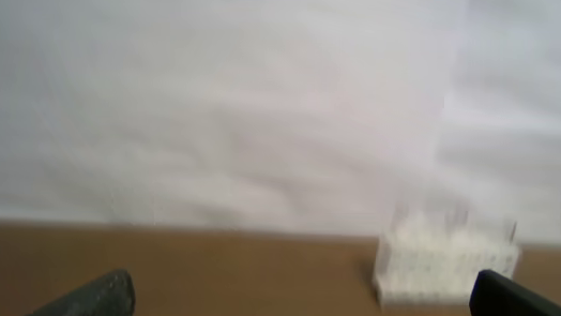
Query: What's the sideways correction so the jaws line up with the white rack located at (446, 271)? I need it in meters. Leave out the unit. Count right as positive.
Result: 0.188
Query: Project the fingertip-to-white rack located at (446, 271) vector onto the approach axis: how long is it? I need it in meters. Leave out the unit.
Result: 0.285
